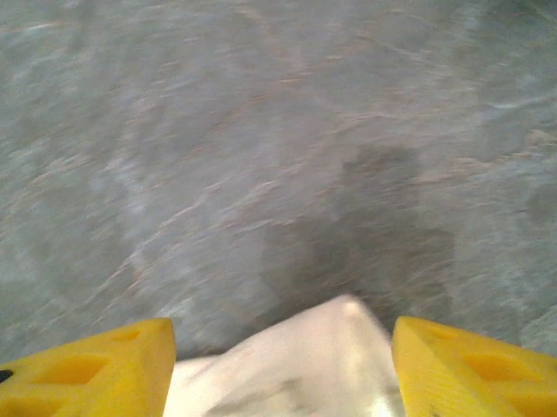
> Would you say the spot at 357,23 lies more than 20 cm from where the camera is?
no
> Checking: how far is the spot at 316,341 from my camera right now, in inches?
5.2 in.
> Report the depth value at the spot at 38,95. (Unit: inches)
It's 6.5 in away.
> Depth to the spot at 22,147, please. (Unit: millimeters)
Roughly 170 mm from the viewpoint.
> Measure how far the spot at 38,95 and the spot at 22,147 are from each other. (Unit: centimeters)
About 2.8 cm apart.
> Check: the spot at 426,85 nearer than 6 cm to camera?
no
